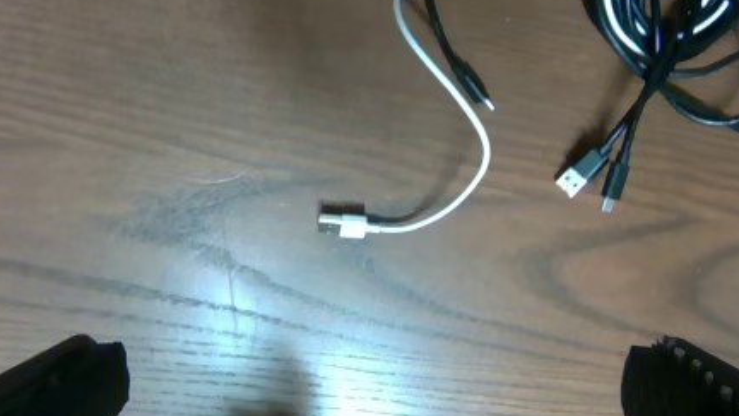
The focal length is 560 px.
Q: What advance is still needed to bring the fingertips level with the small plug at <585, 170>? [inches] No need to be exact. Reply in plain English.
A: Estimated 8in.
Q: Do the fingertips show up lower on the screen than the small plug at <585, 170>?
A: Yes.
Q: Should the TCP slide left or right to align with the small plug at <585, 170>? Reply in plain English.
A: right
